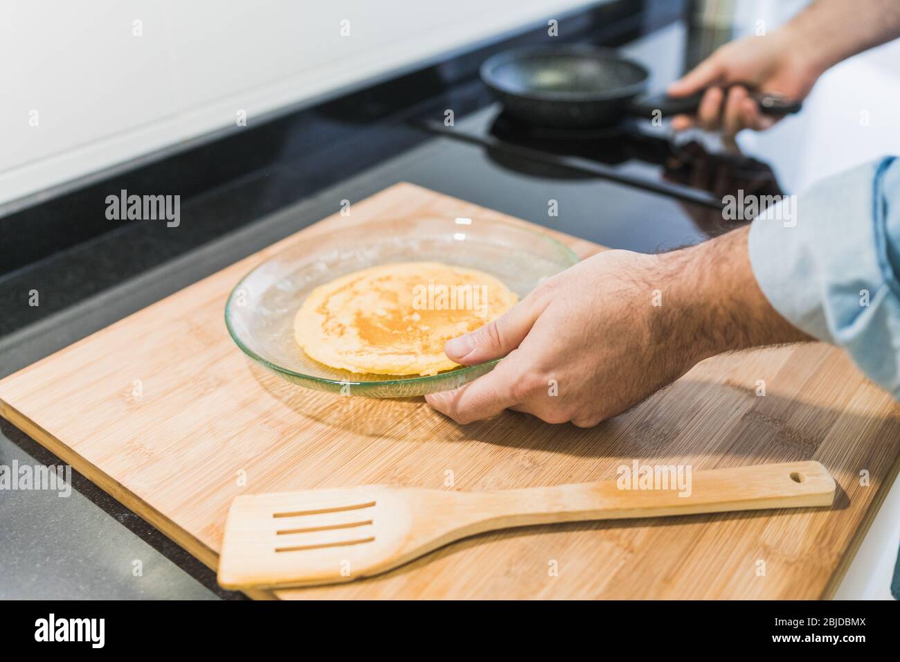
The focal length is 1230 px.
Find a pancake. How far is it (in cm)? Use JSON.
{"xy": [398, 316], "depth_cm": 75.0}
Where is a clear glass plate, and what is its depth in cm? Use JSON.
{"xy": [363, 251], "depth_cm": 81.7}
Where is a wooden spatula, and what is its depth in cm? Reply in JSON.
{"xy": [453, 516], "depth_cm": 61.6}
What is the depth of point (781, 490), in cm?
63.0
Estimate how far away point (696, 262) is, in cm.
64.5
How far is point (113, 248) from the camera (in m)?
0.865
